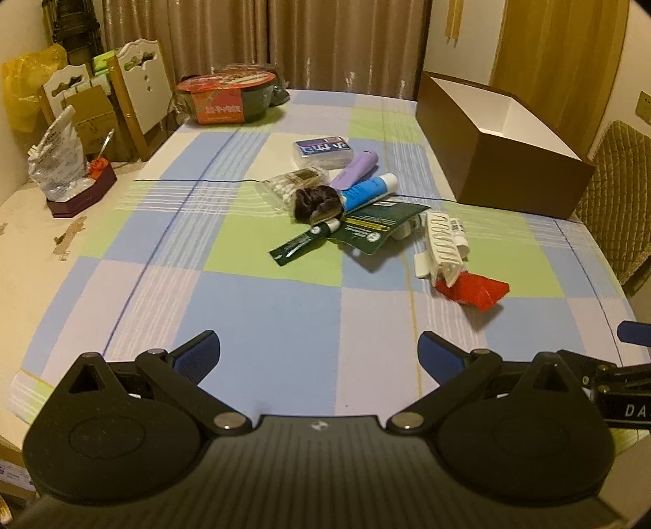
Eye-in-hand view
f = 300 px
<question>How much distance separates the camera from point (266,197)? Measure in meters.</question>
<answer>0.384</answer>
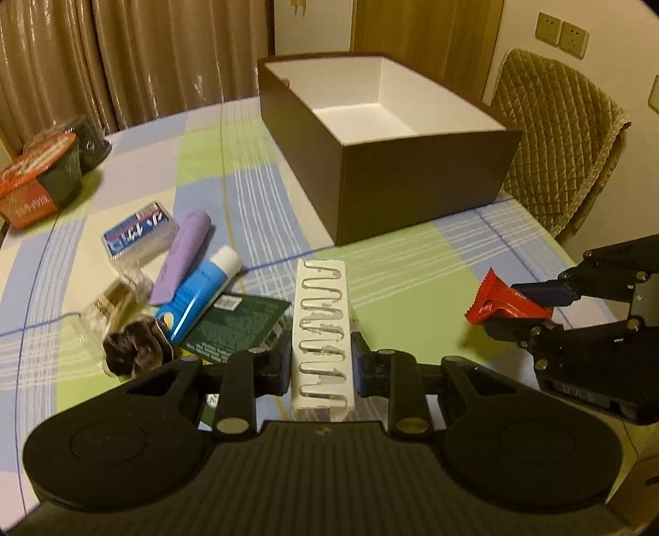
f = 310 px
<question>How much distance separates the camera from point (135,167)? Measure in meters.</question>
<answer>0.414</answer>
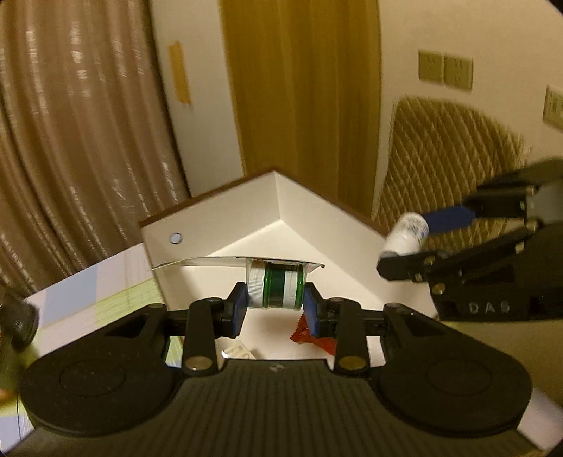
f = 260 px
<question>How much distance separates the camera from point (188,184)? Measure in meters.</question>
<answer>1.357</answer>
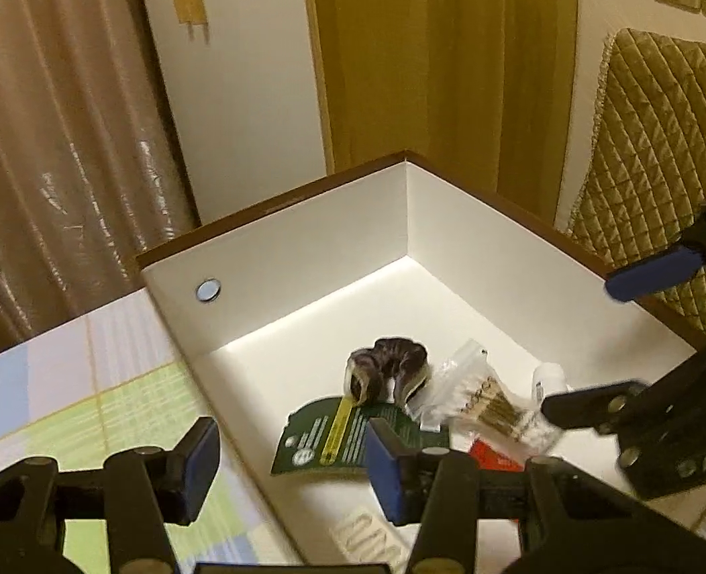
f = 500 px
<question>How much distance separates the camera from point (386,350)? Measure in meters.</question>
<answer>0.359</answer>
